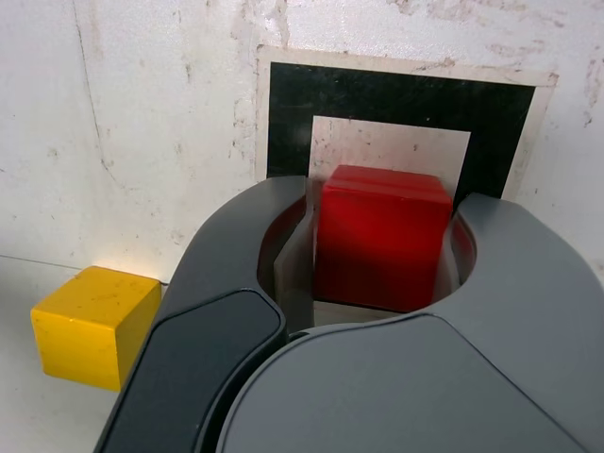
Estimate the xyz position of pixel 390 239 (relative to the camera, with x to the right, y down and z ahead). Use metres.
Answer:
(0.028, 0.004, 0.113)

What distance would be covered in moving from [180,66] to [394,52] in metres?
0.08

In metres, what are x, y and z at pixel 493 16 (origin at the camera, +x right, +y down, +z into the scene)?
(0.066, -0.071, 0.124)

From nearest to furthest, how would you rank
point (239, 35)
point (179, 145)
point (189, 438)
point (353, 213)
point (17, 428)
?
point (189, 438) < point (353, 213) < point (239, 35) < point (179, 145) < point (17, 428)

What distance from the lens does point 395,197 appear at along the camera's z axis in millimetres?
111

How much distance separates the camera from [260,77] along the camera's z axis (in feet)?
0.47

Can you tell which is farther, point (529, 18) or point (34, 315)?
point (34, 315)

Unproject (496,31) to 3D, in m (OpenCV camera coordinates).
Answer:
(0.068, -0.067, 0.125)

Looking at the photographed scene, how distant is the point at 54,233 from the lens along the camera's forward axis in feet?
0.63

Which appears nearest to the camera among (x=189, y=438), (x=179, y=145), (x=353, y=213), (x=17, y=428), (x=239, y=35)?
(x=189, y=438)

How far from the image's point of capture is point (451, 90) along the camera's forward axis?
5.32 inches

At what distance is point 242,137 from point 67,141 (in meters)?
0.08

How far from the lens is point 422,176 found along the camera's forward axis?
0.14 metres

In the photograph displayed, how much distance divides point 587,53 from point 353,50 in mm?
79

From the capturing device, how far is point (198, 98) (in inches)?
5.94

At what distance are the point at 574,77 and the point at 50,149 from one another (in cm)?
21.8

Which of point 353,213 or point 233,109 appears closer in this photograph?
point 353,213

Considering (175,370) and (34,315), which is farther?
(34,315)

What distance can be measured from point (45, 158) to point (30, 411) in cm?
19.7

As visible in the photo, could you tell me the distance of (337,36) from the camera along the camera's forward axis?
13.4 centimetres

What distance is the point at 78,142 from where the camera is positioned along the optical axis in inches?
6.60

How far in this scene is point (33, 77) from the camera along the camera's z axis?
15.8cm

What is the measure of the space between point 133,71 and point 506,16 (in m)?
0.14
